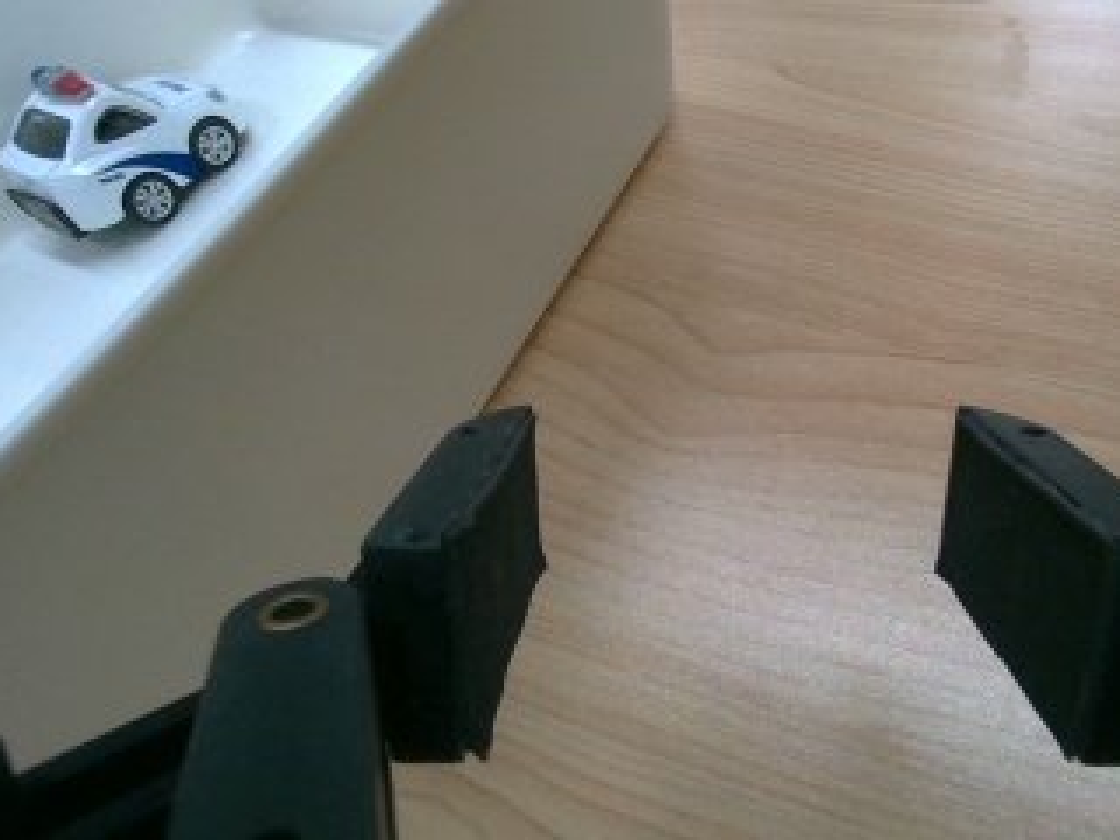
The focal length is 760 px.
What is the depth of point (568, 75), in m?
0.168
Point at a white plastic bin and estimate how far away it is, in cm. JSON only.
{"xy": [372, 225], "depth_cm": 12.5}
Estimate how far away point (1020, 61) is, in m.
0.231
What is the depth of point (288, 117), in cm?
25.7
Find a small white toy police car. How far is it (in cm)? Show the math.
Location: (110, 145)
Edge pixels: (116, 225), (126, 82)
Size in pixels = sqrt((126 - 116)^2 + (225 - 82)^2) = 143 px
Physical size ≈ 4.3 cm
Depth = focal length * physical size / size in pixels = 760 * 4.3 / 143 = 22.9 cm
